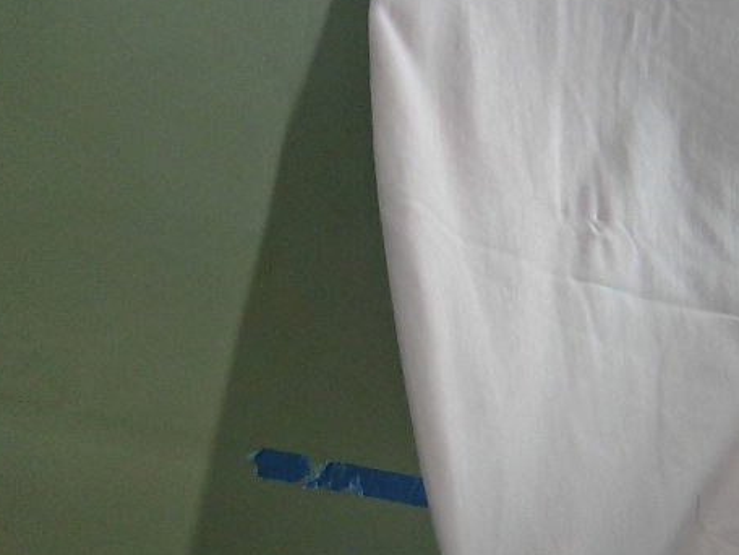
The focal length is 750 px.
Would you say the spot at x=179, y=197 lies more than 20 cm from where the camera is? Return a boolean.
true

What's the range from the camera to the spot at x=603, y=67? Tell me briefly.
Roughly 25.9 cm.

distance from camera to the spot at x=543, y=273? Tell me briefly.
Approximately 25.1 cm.

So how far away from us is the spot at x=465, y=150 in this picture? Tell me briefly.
Its depth is about 24.8 cm.

